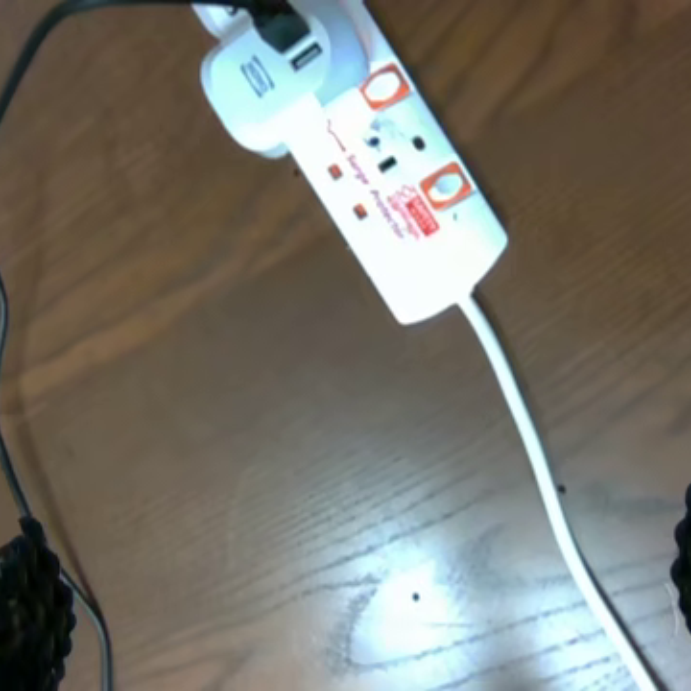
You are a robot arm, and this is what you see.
The end effector points straight at the strip seen at x=375, y=158 after shifting 0.010 m right and 0.029 m up.
Looking down the gripper's axis, the fingertips are behind the strip seen at x=375, y=158 by 0.226 m.
